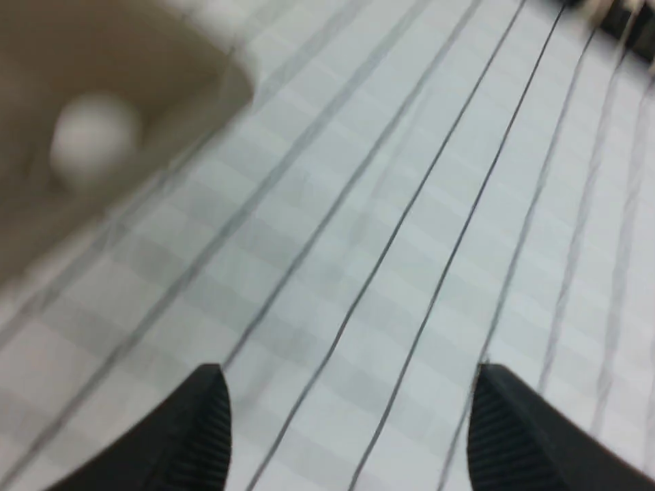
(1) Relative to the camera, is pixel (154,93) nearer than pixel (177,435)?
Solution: no
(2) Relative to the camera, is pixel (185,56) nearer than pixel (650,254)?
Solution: yes
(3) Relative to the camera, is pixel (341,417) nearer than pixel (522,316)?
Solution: yes
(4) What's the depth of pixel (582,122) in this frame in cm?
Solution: 63.5 centimetres
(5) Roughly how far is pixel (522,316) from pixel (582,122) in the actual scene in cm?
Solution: 30.4 centimetres
